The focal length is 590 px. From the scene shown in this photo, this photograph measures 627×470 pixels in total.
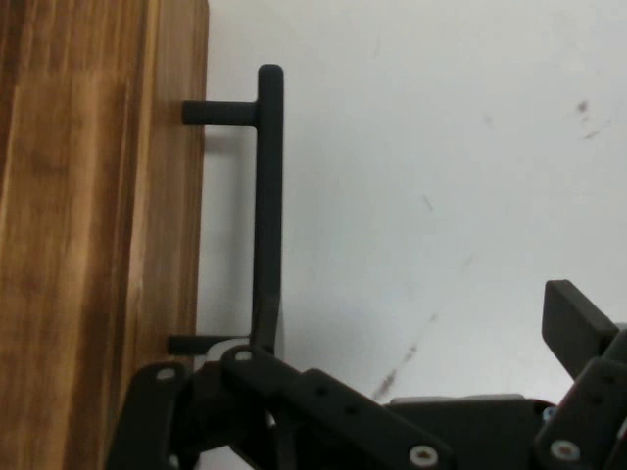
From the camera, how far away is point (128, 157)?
25.2 cm

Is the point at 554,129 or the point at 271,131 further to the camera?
the point at 554,129

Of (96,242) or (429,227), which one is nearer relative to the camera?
(96,242)

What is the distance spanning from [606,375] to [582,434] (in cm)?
2.3

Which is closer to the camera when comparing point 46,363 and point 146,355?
point 46,363

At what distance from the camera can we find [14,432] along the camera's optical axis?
0.725ft

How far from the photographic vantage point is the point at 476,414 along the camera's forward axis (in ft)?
0.37

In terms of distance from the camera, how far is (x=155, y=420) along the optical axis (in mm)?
111

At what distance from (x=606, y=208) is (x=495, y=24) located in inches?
5.60

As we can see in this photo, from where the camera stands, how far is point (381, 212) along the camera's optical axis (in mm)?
375

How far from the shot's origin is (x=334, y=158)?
0.39m

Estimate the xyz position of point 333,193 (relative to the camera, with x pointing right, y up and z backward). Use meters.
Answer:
(0.012, 0.026, -0.380)

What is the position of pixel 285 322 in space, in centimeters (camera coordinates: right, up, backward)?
(-1.7, -5.4, -36.1)

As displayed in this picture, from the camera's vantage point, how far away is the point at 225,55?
40.5 centimetres

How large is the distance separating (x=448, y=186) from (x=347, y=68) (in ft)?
0.35

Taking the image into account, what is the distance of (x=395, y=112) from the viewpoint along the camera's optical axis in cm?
39.1

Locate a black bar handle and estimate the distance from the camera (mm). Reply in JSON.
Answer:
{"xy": [266, 207], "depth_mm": 304}

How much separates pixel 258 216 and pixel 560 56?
0.783 feet
